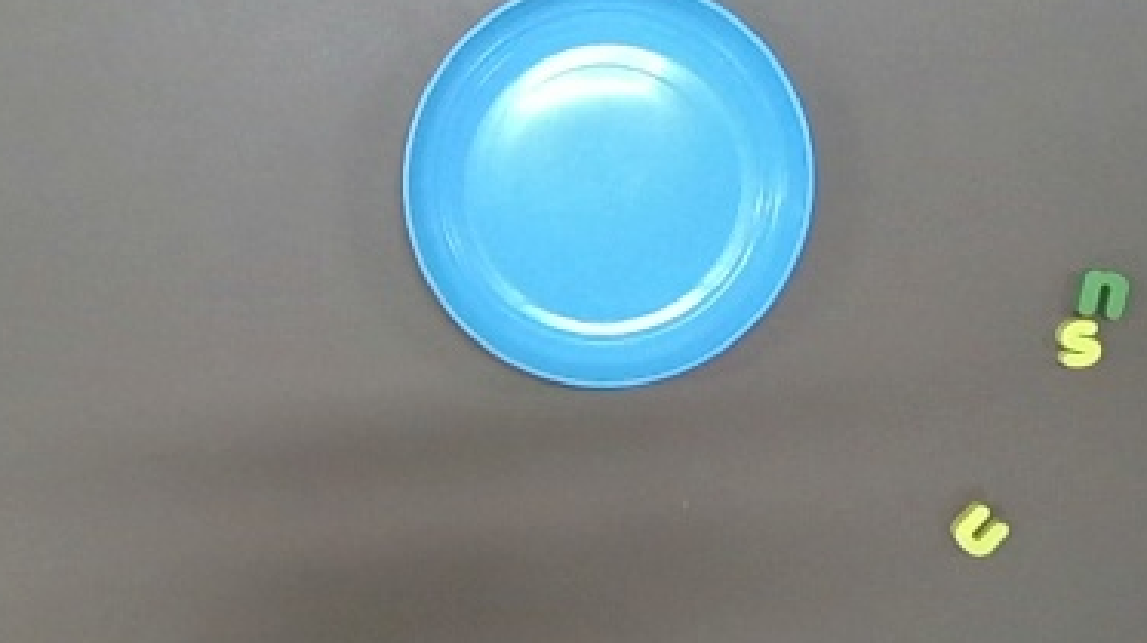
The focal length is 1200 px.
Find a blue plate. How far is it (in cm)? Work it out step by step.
Pixel: (610, 183)
Endpoints: (462, 327), (756, 33)
Size in pixels = √((756 − 462)² + (327 − 33)²) = 416 px
True size ≈ 19.8 cm
Depth = focal length × true size / size in pixels = 1200 × 19.8 / 416 = 57.1 cm
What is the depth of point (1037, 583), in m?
0.63
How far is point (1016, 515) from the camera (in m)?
0.62
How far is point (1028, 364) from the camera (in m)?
0.61
